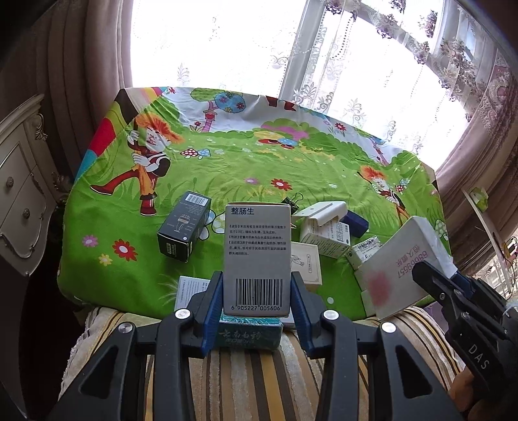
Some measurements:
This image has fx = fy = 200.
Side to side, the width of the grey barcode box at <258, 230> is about 0.039m.
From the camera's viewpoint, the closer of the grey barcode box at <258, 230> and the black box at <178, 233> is the grey barcode box.
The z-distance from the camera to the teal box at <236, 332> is 0.139m.
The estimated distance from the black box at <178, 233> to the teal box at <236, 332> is 0.124m.
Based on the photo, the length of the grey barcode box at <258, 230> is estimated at 0.067m.
